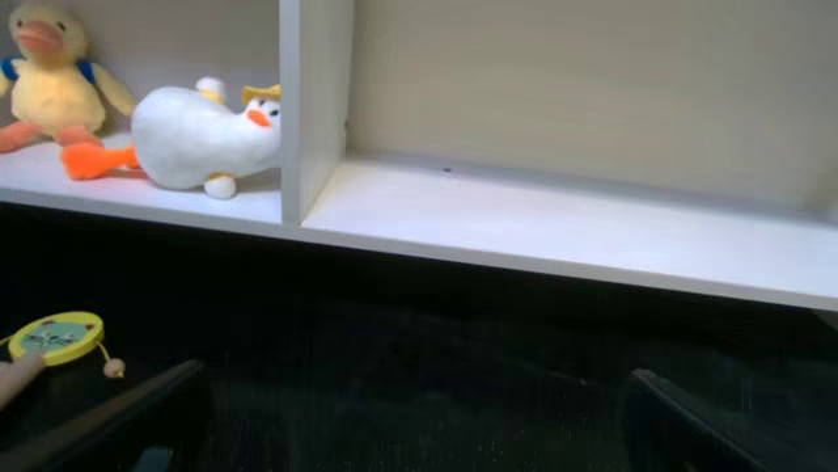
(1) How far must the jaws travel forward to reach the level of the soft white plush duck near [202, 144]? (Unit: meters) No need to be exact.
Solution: The soft white plush duck near [202, 144] is 0.23 m ahead.
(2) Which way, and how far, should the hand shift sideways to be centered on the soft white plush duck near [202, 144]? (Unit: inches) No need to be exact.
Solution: Best guess: 6 in to the left.
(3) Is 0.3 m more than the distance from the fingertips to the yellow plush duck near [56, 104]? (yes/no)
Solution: no
